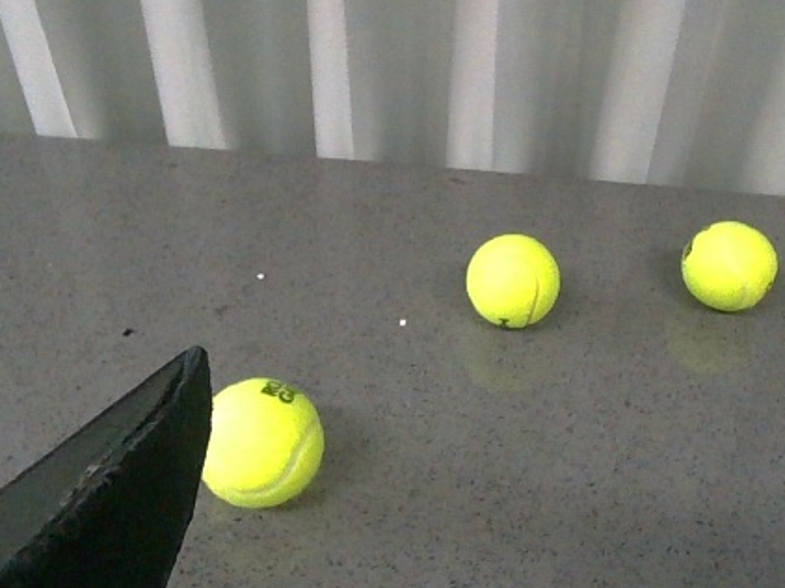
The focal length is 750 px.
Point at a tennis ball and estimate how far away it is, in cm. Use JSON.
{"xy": [265, 447], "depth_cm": 37.6}
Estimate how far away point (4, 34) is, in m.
0.732
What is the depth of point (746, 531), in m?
0.406
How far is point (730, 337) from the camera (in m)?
0.550
